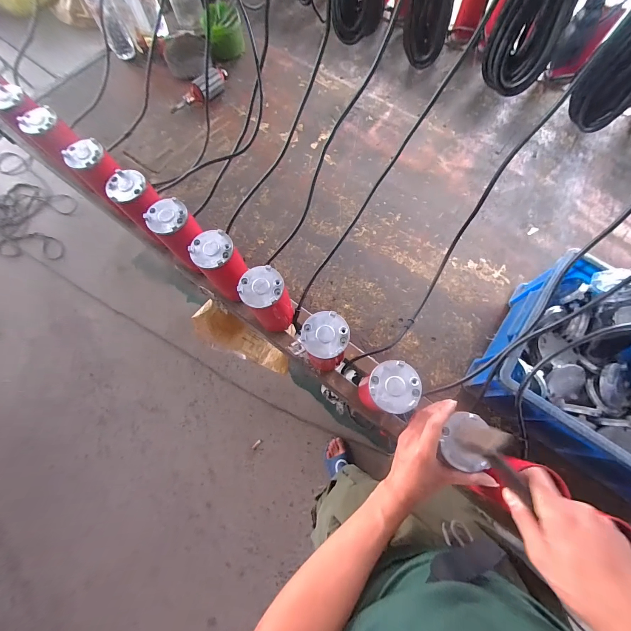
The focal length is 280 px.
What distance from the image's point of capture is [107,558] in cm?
119.1

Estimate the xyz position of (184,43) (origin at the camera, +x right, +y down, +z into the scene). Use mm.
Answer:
(-431, -898, 938)

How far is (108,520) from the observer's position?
121.9 centimetres

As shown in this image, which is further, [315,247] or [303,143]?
[303,143]

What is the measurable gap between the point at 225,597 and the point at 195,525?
11.10 inches

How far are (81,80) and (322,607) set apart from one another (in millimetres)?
1580

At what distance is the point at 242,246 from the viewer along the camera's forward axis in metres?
0.70

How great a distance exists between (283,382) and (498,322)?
976 millimetres

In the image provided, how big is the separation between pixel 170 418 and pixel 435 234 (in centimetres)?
136.8

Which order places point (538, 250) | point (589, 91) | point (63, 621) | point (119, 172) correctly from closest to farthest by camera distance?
point (589, 91) → point (119, 172) → point (538, 250) → point (63, 621)

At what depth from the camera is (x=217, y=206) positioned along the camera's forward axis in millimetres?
744

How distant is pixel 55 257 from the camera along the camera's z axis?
1.67 meters

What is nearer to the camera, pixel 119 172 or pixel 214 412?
pixel 119 172

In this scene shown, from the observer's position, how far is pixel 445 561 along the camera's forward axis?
1.070ft

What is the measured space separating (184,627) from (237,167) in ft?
5.54

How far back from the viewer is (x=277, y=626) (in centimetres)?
30.2

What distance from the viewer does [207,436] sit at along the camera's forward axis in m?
1.33

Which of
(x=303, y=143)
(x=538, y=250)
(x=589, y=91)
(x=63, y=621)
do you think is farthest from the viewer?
(x=63, y=621)

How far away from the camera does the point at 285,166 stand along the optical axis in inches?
31.03

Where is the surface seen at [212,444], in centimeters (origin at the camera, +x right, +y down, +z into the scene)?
(-47.9, 60.2, 132.6)

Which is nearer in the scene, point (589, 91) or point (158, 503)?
point (589, 91)

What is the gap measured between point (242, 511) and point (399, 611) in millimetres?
1154

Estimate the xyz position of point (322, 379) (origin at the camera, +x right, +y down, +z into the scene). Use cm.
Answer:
(1.4, 13.6, 60.2)
